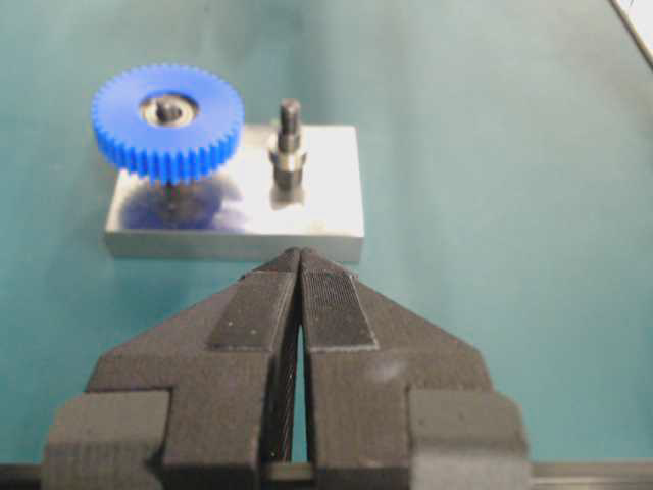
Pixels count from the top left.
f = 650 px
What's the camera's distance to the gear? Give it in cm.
37.0 cm
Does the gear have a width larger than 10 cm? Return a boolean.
false
